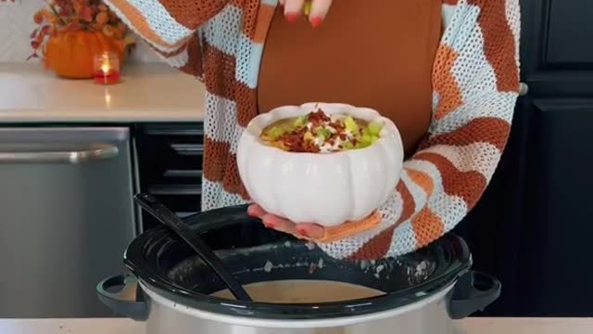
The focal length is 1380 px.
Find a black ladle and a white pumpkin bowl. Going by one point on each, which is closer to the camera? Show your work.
Black ladle: at (192, 241), depth ≈ 145.6 cm
White pumpkin bowl: at (321, 172), depth ≈ 131.1 cm
Depths: 131.1 < 145.6
Closer to the camera: white pumpkin bowl
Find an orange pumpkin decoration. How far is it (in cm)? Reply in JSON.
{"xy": [79, 52], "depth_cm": 289.4}
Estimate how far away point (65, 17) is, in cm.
292.6
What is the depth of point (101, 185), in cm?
265.2
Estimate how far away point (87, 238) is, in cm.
269.3
